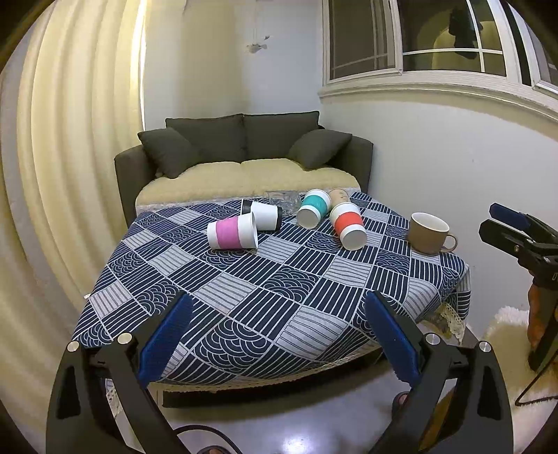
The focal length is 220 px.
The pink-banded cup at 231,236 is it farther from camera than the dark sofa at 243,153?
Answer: no
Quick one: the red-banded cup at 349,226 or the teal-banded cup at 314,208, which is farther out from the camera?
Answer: The teal-banded cup, I'd say.
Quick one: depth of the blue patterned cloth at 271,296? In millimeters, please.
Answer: Its depth is about 311 millimeters.
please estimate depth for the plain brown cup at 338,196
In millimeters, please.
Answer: It's roughly 541 millimeters from the lens.
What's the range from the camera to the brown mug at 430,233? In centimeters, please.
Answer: Roughly 37.2 centimeters from the viewpoint.
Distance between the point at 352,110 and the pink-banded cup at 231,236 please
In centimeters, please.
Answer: About 120.0 centimeters, straight-line.
